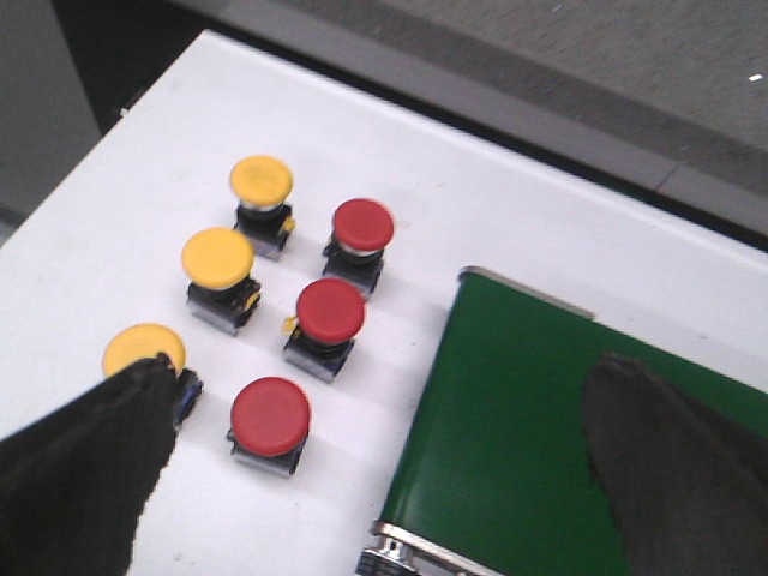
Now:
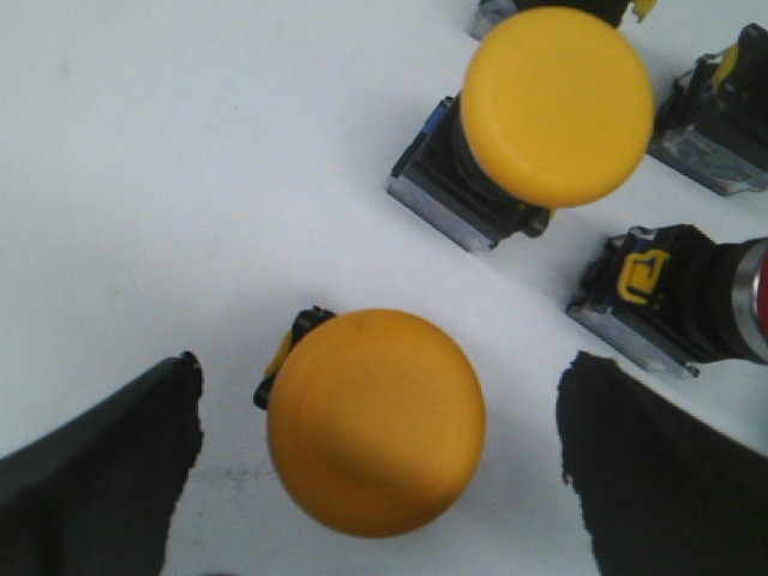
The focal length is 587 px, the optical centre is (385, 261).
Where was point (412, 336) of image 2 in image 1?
[157, 331]
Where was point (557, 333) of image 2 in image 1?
[283, 372]
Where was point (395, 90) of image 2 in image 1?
hidden
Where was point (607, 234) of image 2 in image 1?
hidden
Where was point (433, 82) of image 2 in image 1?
hidden
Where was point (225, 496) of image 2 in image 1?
hidden
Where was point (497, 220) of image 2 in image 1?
[227, 311]
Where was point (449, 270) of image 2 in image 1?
[226, 348]
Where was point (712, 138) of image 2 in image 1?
[335, 272]
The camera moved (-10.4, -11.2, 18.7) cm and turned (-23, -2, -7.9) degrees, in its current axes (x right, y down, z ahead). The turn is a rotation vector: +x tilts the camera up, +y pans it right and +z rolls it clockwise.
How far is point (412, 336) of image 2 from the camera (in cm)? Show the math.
In image 1: (157, 331)
Lens distortion: small
Without the rotation = (157, 331) rotated by (23, 2, 7.9) degrees = (180, 59)
Disparity in y = 59 - 336 = -277 px
Pixels from centre = 59 - 261 = -202 px
Depth = (focal length * move down - pixels from centre * move ahead) / disparity = (587 * (-11.2) - (-202) * 18.7) / (-277) = (-6574.4 - (-3777.4)) / (-277) = -2797 / (-277) = 10.1 cm
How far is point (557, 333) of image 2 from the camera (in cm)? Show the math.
In image 1: (283, 372)
Lens distortion: small
Without the rotation = (283, 372) rotated by (23, 2, 7.9) degrees = (305, 120)
Disparity in x = 305 - 557 = -252 px
Pixels from centre = 305 - 385 = -80 px
Depth = (focal length * move right - pixels from centre * move ahead) / disparity = (587 * (-10.4) - (-80) * 18.7) / (-252) = (-6104.8 - (-1496)) / (-252) = -4608.8 / (-252) = 18.3 cm
